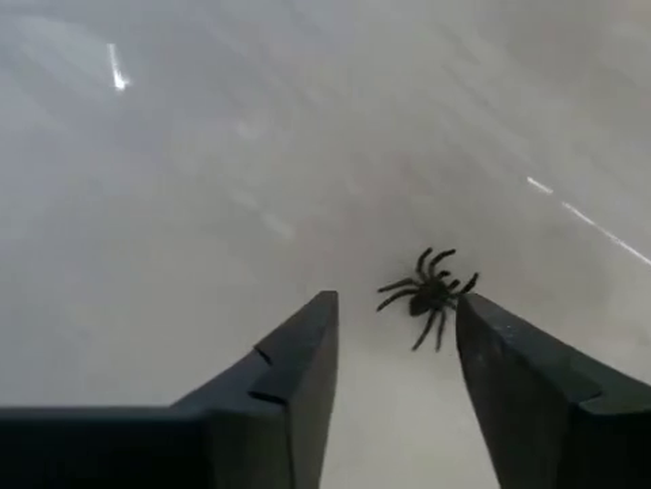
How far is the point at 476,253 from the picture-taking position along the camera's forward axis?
5.62 inches

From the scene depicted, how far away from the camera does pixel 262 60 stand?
0.154 m

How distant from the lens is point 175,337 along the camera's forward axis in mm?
173

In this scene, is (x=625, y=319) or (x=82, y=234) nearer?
(x=625, y=319)

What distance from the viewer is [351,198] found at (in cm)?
15.1

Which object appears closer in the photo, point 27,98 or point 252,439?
point 252,439

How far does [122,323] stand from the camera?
0.584 feet

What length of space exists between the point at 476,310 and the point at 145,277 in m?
0.129

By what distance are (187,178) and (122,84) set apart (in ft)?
0.138

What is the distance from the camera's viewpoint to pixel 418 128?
0.143 m

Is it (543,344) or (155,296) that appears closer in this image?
(543,344)

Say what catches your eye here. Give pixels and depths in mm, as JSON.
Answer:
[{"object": "black spider", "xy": [427, 295], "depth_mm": 148}]

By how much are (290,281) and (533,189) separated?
0.088m

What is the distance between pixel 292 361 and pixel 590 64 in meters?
0.128

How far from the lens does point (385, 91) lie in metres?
0.145

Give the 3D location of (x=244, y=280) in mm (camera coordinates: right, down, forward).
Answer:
(-29, 13, 164)

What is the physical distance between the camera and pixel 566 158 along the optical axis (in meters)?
0.133

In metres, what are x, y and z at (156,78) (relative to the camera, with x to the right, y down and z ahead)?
(-0.060, -0.060, 0.164)
